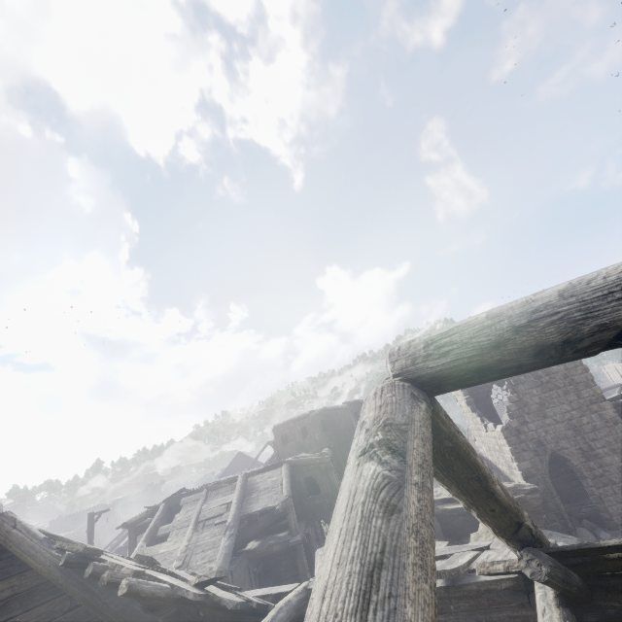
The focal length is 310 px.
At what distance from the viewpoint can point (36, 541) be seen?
20.5 ft

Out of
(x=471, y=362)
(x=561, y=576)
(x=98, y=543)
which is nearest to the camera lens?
(x=471, y=362)

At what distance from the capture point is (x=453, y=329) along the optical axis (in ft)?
6.91

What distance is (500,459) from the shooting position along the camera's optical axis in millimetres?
19219

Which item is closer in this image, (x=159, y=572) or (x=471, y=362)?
(x=471, y=362)

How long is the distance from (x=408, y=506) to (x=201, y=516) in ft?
57.4

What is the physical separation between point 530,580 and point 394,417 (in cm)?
565

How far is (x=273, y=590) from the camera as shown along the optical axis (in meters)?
7.25

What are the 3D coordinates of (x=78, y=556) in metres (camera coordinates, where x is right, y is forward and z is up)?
(-4.55, 6.09, -4.80)

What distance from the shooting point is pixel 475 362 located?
1.94 metres

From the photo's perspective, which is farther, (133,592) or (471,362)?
(133,592)

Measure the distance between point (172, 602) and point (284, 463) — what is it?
12766 millimetres

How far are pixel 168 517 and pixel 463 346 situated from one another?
808 inches

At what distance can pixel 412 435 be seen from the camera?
174 centimetres

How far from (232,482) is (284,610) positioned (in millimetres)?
12323

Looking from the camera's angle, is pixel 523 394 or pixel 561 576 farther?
pixel 523 394

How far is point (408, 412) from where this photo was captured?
1893 mm

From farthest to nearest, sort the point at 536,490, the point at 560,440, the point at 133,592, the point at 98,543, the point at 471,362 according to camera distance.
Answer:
the point at 98,543 → the point at 560,440 → the point at 536,490 → the point at 133,592 → the point at 471,362

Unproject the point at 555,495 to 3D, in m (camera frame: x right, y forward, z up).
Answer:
(12.75, 16.22, -9.60)

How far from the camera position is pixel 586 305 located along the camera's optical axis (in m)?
1.65

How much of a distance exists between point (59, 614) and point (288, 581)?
38.6ft

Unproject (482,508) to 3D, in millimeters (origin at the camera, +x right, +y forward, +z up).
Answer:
(1668, 3023, -1923)

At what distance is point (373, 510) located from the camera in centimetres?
133
